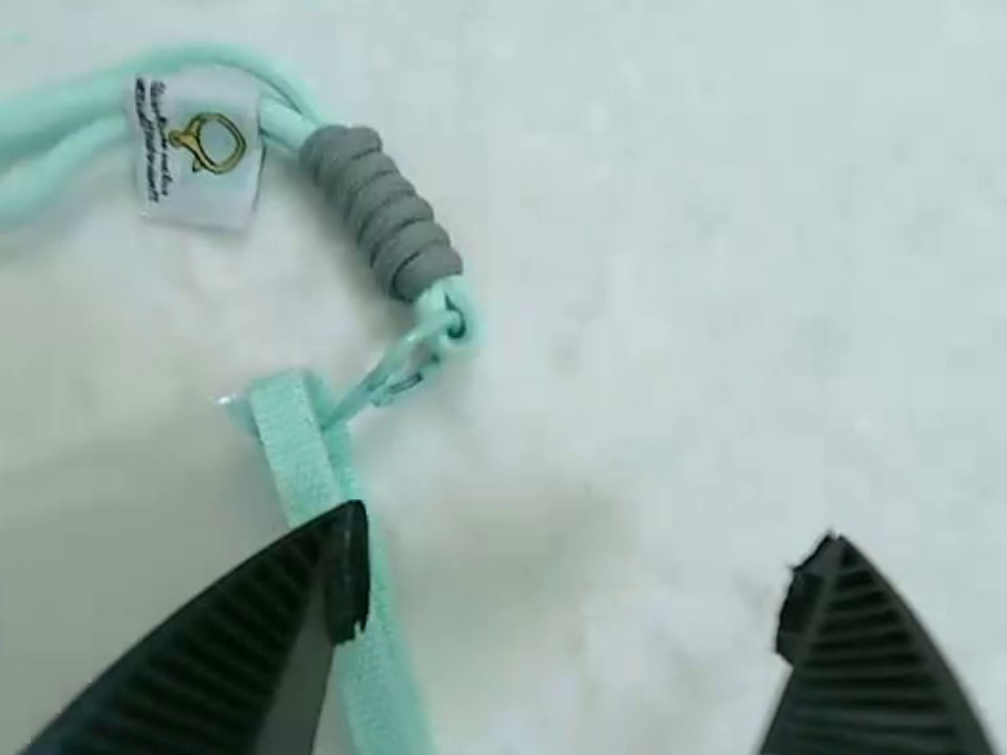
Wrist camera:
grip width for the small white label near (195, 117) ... 2.8 centimeters.
